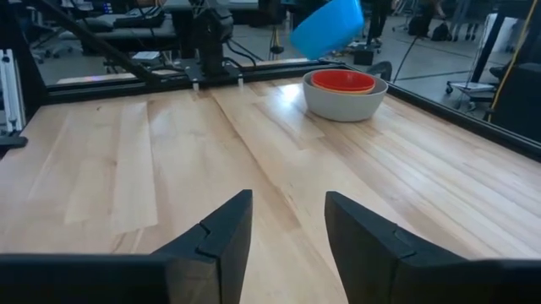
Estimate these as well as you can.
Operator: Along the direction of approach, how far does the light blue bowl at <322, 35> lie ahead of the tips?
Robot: 323 mm
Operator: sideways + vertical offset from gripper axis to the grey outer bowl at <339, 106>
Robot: 114 mm right; 37 mm down
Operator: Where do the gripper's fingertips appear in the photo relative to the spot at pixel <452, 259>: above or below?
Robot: above
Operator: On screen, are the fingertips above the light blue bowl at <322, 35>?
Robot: no
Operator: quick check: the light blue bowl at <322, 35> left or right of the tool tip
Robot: right
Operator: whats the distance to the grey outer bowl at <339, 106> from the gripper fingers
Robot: 405 mm
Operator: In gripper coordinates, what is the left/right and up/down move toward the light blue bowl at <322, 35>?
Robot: 65 mm right; 77 mm up
